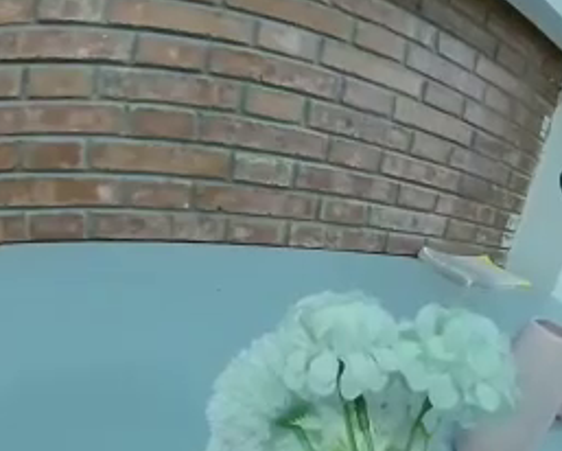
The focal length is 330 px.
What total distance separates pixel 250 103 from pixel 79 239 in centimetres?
37.8

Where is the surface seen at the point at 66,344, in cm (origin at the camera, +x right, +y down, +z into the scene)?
(-20.9, 9.9, 29.0)

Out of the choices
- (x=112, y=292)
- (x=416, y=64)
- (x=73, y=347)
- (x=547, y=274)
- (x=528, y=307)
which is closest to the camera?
(x=73, y=347)

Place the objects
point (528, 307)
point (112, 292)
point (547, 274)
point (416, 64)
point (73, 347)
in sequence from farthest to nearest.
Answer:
point (547, 274) → point (416, 64) → point (528, 307) → point (112, 292) → point (73, 347)

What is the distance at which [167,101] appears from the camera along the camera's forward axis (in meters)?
0.58

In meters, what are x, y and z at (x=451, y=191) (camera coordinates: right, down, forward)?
(0.416, -0.102, 0.770)

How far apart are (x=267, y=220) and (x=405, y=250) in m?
0.35

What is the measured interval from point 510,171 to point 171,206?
2.802 ft

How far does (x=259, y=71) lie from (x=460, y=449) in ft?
2.07

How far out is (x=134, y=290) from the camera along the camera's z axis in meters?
0.42

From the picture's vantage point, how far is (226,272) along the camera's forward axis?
1.677ft

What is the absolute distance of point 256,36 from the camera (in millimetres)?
588

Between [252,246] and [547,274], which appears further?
[547,274]

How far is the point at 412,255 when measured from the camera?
78.6 cm

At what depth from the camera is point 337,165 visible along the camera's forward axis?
0.68m

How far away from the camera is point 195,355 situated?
295 millimetres

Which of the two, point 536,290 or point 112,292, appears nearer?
point 112,292

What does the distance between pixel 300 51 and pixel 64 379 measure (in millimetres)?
606

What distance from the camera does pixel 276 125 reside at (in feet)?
2.08

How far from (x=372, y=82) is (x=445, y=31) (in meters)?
0.22

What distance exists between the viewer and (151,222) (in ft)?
2.02

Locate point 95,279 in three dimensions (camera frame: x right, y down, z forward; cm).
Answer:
(-25.4, 6.1, 44.2)

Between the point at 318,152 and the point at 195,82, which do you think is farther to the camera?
the point at 318,152
